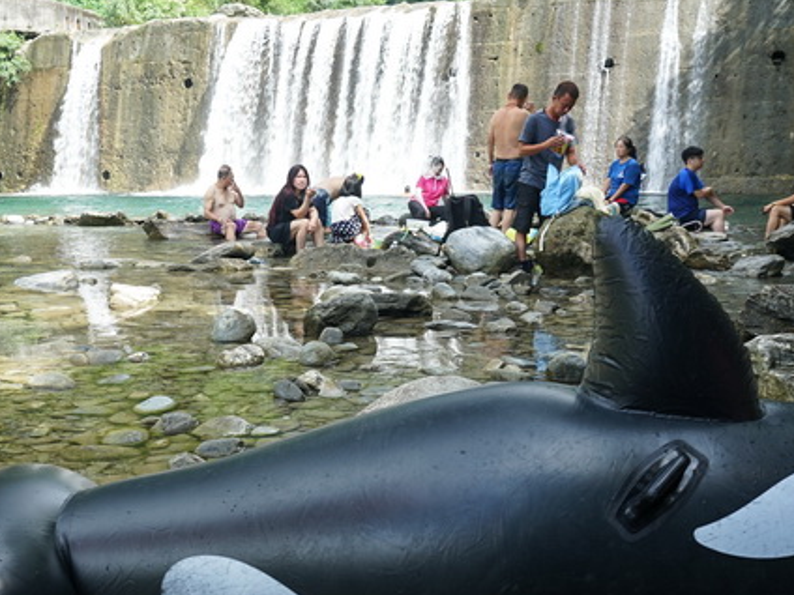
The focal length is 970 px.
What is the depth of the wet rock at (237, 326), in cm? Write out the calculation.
Opposite edges: (211, 326), (257, 326)
Actual span ≈ 31.9 cm
Span in the image = 257 − 211 = 46 px
Distance from the camera = focal length × actual span / span in the image = 970 × 31.9 / 46 = 672.7 cm
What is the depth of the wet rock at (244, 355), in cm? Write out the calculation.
Opposite edges: (217, 361), (265, 352)
Actual span ≈ 30.9 cm
Span in the image = √((265 − 217)² + (361 − 352)²) = 49 px
Distance from the camera = focal length × actual span / span in the image = 970 × 30.9 / 49 = 611.7 cm
